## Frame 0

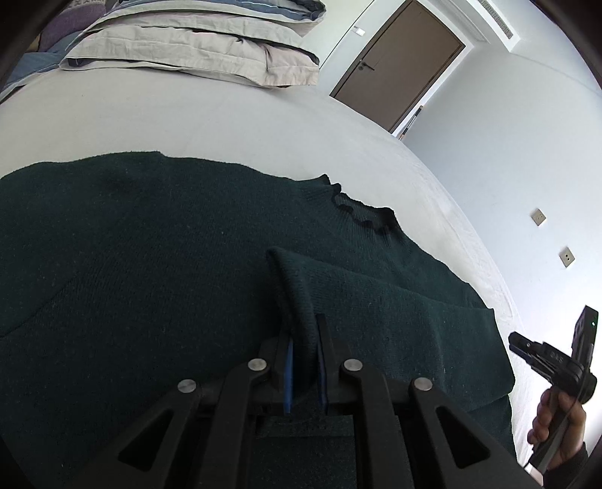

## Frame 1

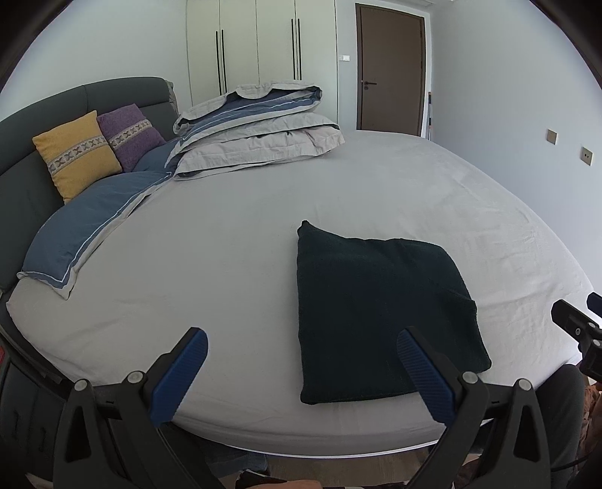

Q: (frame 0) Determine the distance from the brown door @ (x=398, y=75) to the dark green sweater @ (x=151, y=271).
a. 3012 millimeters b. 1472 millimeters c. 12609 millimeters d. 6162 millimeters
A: a
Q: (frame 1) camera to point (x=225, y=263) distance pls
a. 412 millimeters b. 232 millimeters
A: a
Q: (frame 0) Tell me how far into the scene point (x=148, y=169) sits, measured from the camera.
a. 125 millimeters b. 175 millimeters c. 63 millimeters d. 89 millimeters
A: a
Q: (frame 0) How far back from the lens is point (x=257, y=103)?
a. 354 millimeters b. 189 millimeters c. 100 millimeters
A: a
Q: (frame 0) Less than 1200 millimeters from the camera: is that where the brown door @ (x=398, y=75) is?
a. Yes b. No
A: b
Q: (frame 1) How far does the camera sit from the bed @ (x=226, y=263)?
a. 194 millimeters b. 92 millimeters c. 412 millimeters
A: c
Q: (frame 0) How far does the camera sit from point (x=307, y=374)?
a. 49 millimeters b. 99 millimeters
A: b
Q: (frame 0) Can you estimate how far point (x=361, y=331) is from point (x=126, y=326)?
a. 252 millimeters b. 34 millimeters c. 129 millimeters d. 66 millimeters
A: c
